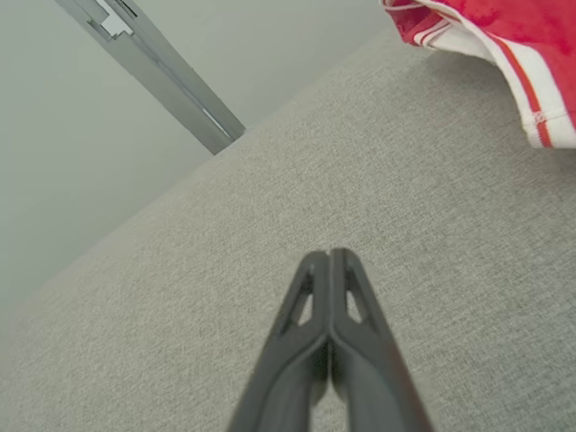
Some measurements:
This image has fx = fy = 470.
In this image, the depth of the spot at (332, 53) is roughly 678 millimetres.
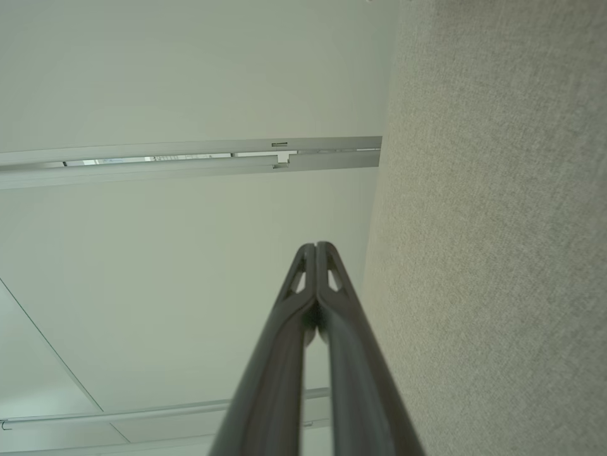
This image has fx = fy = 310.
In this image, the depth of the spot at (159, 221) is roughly 718 millimetres.
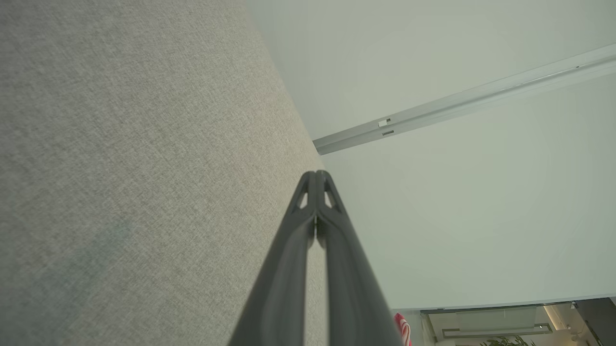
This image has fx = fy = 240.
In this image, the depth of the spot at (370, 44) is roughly 568 millimetres.
